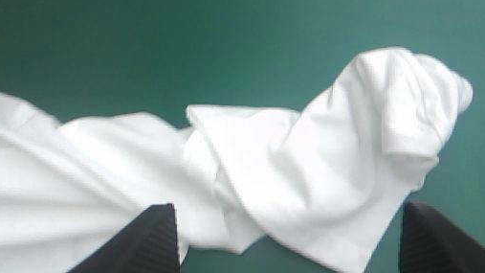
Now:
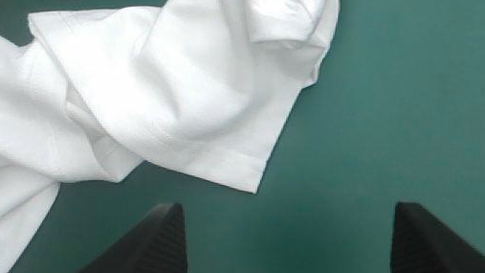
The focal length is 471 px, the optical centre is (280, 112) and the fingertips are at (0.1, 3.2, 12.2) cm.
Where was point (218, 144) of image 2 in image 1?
[333, 231]
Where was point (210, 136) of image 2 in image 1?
[330, 224]
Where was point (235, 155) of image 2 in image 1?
[346, 243]
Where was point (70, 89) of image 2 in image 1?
[219, 171]
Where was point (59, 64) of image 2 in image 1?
[214, 151]
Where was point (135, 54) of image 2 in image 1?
[274, 148]
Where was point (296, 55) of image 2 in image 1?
[412, 165]
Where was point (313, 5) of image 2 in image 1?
[443, 130]
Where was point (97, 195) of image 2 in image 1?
[217, 264]
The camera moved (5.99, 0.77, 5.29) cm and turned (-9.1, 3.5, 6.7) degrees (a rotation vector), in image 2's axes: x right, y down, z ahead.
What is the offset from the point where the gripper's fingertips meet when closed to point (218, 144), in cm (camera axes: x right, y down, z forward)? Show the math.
Same point in image 1: (333, 231)
Lens distortion: small
With the camera's turn undone = (333, 231) rotated by (9.1, -3.5, -6.7) degrees = (312, 149)
Shift in x = 312 - 218 = 94 px
Pixels from centre = 312 - 280 = 32 px
Depth = (focal length · move right - pixels from centre · move ahead) / shift = (471 · 5.99 - 32 · 5.29) / 94 = (2821.29 - 169.28) / 94 = 2652.01 / 94 = 28.2 cm
Right of the camera = (x - centre x) · depth / focal length = (218 - 280) · 28.2 / 471 = -3.7 cm
Down from the camera = (y - centre y) · depth / focal length = (144 - 112) · 28.2 / 471 = 1.9 cm
From the fingertips = (right, down, depth) - fingertips = (-3.7, 1.9, 28.2) - (0.1, 3.2, 12.2) = (-3.8, -1.3, 16.0) cm
Is that point where the fingertips would close? no
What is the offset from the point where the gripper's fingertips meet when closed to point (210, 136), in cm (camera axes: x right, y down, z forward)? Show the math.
Same point in image 1: (330, 224)
Lens distortion: small
With the camera's turn undone = (330, 224) rotated by (9.1, -3.5, -6.7) degrees = (308, 142)
Shift in x = 308 - 210 = 98 px
Pixels from centre = 308 - 280 = 28 px
Depth = (focal length · move right - pixels from centre · move ahead) / shift = (471 · 5.99 - 28 · 5.29) / 98 = (2821.29 - 148.12) / 98 = 2673.17 / 98 = 27.3 cm
Right of the camera = (x - centre x) · depth / focal length = (210 - 280) · 27.3 / 471 = -4.1 cm
Down from the camera = (y - centre y) · depth / focal length = (136 - 112) · 27.3 / 471 = 1.4 cm
From the fingertips = (right, down, depth) - fingertips = (-4.1, 1.4, 27.3) - (0.1, 3.2, 12.2) = (-4.2, -1.8, 15.1) cm
Is that point where the fingertips would close? no
